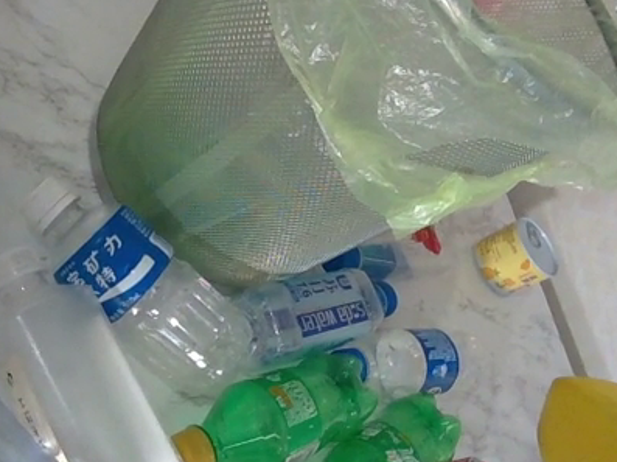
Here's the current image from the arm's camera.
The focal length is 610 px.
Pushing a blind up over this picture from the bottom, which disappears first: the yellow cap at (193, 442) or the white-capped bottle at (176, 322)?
the yellow cap
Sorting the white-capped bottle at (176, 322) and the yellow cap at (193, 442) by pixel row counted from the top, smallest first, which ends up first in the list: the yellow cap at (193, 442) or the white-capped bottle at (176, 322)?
the white-capped bottle
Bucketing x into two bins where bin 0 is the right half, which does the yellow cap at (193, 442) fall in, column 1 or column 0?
column 1
